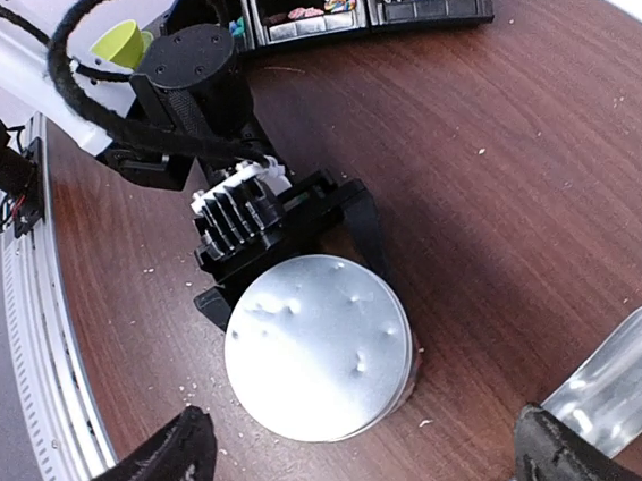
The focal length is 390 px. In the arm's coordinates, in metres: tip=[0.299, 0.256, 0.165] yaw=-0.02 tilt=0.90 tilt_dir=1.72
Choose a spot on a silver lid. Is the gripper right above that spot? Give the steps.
Silver lid: pixel (319, 344)
Where the gripper would land: (413, 415)
Error right in the picture ≈ -0.030 m
Error up in the picture ≈ 0.034 m
Picture right, in the arm's axes = (cos(yaw), sin(yaw)) = (cos(-0.02), sin(-0.02)) = (1.000, -0.020)
Picture up, in the arm's axes = (-sin(yaw), cos(yaw)) = (0.020, 1.000)
Move = error right * picture right + error up * picture up = -0.030 * (1.000, -0.020) + 0.034 * (0.020, 1.000) = (-0.029, 0.035) m
New position = tip + move = (0.299, 0.256) + (-0.029, 0.035) = (0.270, 0.291) m
Distance to move = sqrt((-0.029)^2 + 0.035^2) = 0.045 m
Lined up (within 0.02 m)? 0.045 >= 0.02, so no
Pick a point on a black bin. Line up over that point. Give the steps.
Black bin: pixel (453, 9)
Where the gripper would land: (413, 415)
Error right in the picture ≈ 0.073 m
Error up in the picture ≈ 0.336 m
Picture right, in the arm's axes = (cos(yaw), sin(yaw)) = (cos(-0.02), sin(-0.02)) = (1.000, -0.020)
Picture up, in the arm's axes = (-sin(yaw), cos(yaw)) = (0.020, 1.000)
Move = error right * picture right + error up * picture up = 0.073 * (1.000, -0.020) + 0.336 * (0.020, 1.000) = (0.080, 0.335) m
New position = tip + move = (0.299, 0.256) + (0.080, 0.335) = (0.379, 0.591) m
Distance to move = sqrt(0.080^2 + 0.335^2) = 0.344 m
Lined up to begin with (within 0.02 m)? 0.344 >= 0.02, so no
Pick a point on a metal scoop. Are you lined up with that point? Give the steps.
Metal scoop: pixel (634, 374)
Where the gripper would land: (413, 415)
Error right in the picture ≈ 0.127 m
Error up in the picture ≈ 0.006 m
Picture right, in the arm's axes = (cos(yaw), sin(yaw)) = (cos(-0.02), sin(-0.02)) = (1.000, -0.020)
Picture up, in the arm's axes = (-sin(yaw), cos(yaw)) = (0.020, 1.000)
Move = error right * picture right + error up * picture up = 0.127 * (1.000, -0.020) + 0.006 * (0.020, 1.000) = (0.127, 0.003) m
New position = tip + move = (0.299, 0.256) + (0.127, 0.003) = (0.426, 0.259) m
Distance to move = sqrt(0.127^2 + 0.003^2) = 0.127 m
Lined up (within 0.02 m)? 0.127 >= 0.02, so no
